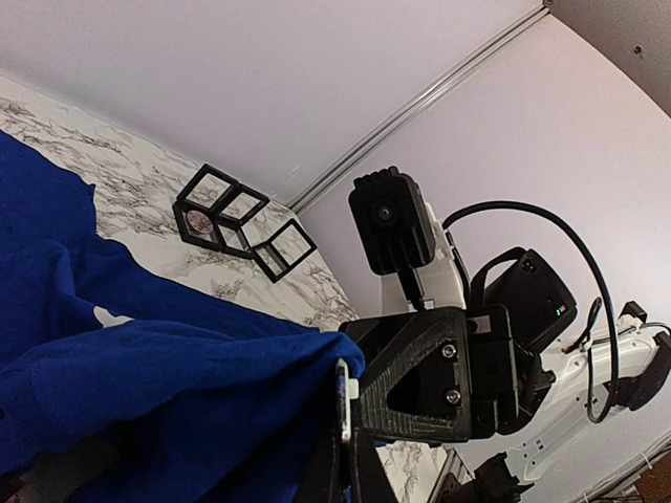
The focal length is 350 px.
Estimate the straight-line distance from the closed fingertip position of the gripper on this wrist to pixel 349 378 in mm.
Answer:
19

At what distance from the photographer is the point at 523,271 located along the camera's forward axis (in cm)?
22.3

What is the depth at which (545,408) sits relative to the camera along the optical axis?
0.26 metres

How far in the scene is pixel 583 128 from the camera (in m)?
0.68

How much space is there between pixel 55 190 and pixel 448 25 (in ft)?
2.70

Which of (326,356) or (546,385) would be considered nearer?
(326,356)

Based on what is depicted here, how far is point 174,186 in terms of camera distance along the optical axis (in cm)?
49.7

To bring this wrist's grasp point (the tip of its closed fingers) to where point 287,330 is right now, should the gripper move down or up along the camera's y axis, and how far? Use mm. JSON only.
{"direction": "down", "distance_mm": 49}

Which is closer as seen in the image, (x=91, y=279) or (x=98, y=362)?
(x=98, y=362)

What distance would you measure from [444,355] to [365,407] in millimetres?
60

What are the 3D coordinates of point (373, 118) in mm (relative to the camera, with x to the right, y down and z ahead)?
(78, -349, 840)

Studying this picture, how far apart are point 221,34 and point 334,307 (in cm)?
54.6

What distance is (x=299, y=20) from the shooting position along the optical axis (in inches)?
20.08

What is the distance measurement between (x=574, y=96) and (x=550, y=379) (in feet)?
2.56

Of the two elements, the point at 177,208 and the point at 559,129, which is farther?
the point at 559,129

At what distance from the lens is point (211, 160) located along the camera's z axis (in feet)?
2.19

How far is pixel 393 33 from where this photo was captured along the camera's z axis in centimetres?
63.2

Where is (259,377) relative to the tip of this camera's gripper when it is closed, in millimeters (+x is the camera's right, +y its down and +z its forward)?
(-26, -17, 8)

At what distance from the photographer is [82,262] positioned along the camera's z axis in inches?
9.87

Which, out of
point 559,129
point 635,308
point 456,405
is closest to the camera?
point 456,405

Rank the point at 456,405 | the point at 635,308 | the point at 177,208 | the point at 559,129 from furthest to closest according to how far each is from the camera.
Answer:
the point at 559,129
the point at 177,208
the point at 635,308
the point at 456,405

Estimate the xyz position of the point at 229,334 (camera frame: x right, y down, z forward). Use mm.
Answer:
(-129, 87, 382)

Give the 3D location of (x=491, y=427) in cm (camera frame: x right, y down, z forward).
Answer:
(7.2, 8.2, 14.8)

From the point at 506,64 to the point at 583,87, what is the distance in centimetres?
21.5

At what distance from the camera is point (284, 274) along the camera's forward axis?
0.60 metres

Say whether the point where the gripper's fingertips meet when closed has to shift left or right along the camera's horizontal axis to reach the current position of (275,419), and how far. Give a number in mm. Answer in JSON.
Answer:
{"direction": "left", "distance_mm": 21}

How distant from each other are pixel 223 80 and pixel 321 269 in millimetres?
452
